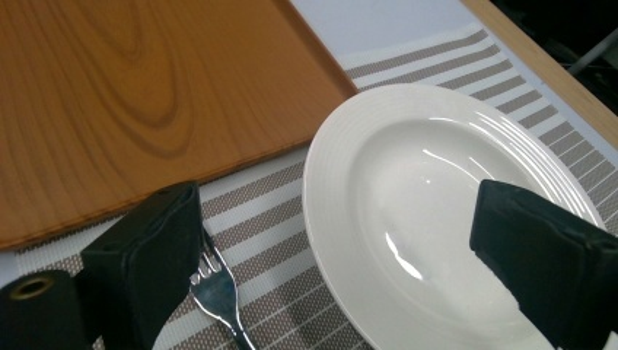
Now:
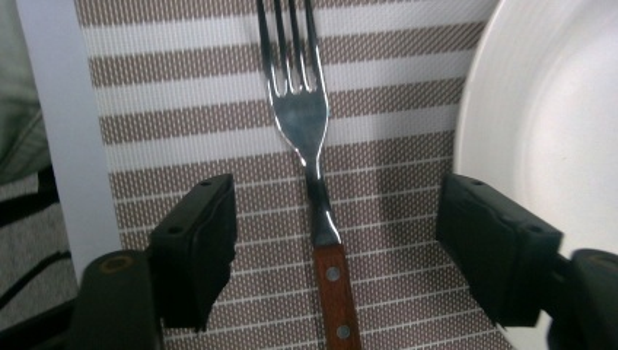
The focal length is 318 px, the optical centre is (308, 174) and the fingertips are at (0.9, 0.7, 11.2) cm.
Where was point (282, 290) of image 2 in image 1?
out of view
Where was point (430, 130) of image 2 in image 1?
[303, 270]
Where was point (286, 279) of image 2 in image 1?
out of view
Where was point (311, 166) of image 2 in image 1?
[235, 325]
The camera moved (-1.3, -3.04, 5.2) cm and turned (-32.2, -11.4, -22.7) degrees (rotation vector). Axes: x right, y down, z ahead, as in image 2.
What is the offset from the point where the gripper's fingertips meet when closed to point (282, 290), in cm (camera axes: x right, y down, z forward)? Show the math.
Same point in image 1: out of view, so can't triangulate
Depth ≈ 14.1 cm
Right of the camera = (x − centre x) × depth ÷ focal length = (282 − 308) × 14.1 ÷ 318 = -1.2 cm
Down from the camera = (y − centre y) × depth ÷ focal length = (290 − 174) × 14.1 ÷ 318 = 5.1 cm
Offset = (right, down, depth) − fingertips = (-1.2, 5.1, 14.1) − (0.9, 0.7, 11.2) = (-2.1, 4.4, 2.9) cm
Is that point where the fingertips would close? no
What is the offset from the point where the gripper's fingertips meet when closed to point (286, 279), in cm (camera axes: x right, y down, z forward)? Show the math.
Same point in image 1: out of view, so can't triangulate
Depth ≈ 14.1 cm
Right of the camera = (x − centre x) × depth ÷ focal length = (286 − 308) × 14.1 ÷ 318 = -1.0 cm
Down from the camera = (y − centre y) × depth ÷ focal length = (279 − 174) × 14.1 ÷ 318 = 4.7 cm
Offset = (right, down, depth) − fingertips = (-1.0, 4.7, 14.1) − (0.9, 0.7, 11.2) = (-1.9, 4.0, 2.9) cm
Is that point where the fingertips would close? no
